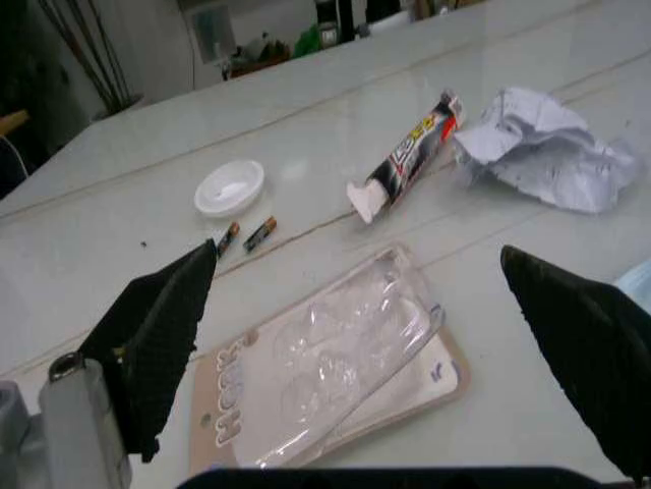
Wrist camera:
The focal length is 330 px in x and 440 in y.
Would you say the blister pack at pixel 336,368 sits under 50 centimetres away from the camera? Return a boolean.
True

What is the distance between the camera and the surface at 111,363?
7.1 centimetres.

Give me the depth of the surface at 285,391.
21.8 centimetres.

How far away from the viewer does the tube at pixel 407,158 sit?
31.9 centimetres.

